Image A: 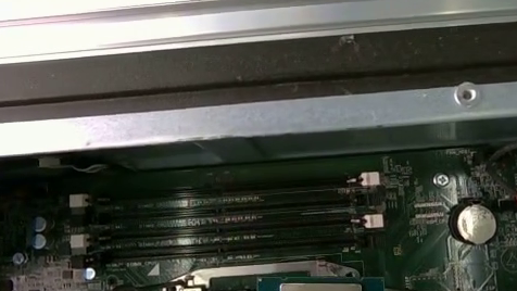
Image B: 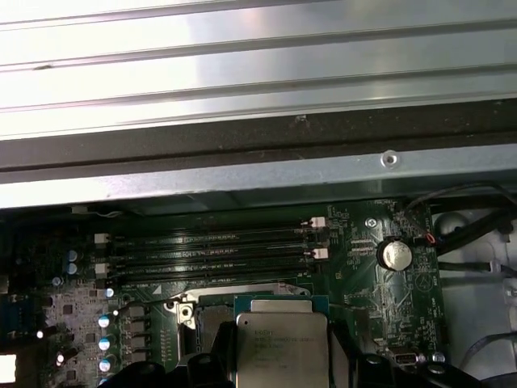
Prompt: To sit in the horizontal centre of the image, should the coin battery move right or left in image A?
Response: left

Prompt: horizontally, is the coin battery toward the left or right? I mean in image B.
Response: right

